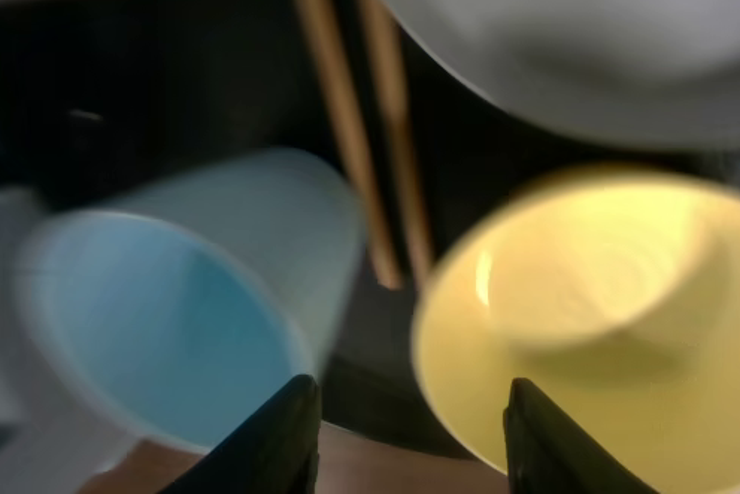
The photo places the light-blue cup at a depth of 16cm.
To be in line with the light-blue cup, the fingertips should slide 8cm to the left.
